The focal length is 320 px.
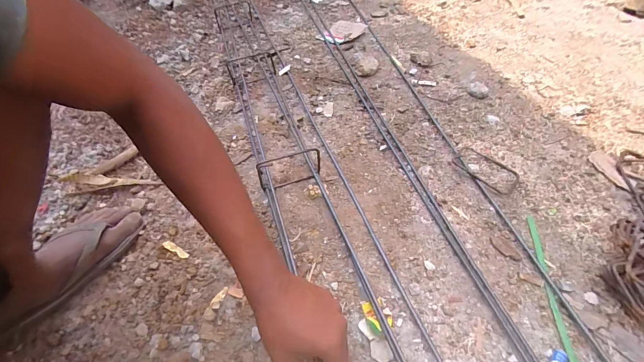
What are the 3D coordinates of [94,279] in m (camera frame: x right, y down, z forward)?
(-0.364, 0.157, 0.513)

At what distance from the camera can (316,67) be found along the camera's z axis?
89.8 cm

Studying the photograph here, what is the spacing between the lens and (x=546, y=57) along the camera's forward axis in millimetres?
833

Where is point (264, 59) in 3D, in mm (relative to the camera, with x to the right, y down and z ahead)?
(-168, -356, 941)

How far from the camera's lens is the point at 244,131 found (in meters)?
0.73

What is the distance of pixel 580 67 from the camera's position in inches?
31.06

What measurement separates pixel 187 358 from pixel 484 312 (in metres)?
0.41

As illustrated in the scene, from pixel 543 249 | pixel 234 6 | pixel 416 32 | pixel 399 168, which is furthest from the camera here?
pixel 234 6

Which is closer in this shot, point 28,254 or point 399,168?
point 28,254

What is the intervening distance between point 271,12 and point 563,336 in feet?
4.06

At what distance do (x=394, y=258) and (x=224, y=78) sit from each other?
2.241 feet

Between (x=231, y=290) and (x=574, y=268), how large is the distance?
0.52 metres

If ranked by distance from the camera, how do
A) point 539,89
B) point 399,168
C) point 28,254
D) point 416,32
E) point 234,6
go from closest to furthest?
point 28,254 < point 399,168 < point 539,89 < point 416,32 < point 234,6

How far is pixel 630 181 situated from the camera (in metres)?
0.57

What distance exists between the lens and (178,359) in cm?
43.2

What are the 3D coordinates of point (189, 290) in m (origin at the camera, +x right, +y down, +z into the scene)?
(-0.205, 0.169, 0.494)

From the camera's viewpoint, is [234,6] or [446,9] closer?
[446,9]

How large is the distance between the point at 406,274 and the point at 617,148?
50.7cm

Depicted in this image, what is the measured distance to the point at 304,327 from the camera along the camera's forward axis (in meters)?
0.32

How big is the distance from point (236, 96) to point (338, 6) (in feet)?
1.91

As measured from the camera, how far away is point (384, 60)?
887mm

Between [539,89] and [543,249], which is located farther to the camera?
[539,89]

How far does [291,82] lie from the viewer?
84.9cm
